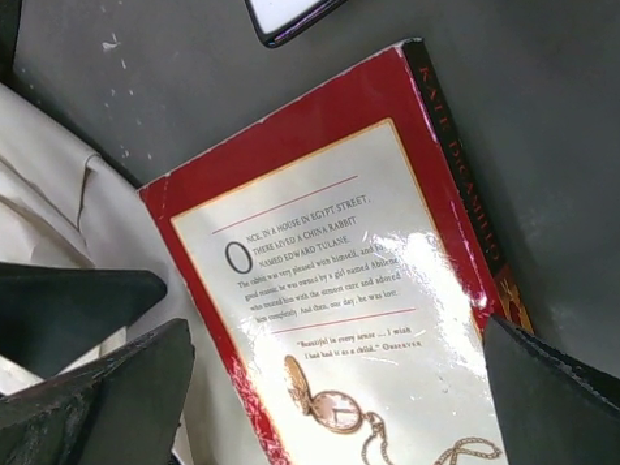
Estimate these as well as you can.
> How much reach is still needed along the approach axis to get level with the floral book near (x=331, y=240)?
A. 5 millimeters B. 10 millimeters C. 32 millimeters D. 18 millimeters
C. 32 millimeters
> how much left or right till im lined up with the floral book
Left: 3 millimeters
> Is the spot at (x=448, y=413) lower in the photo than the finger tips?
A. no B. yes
B. yes
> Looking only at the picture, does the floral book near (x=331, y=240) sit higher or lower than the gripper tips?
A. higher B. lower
A. higher
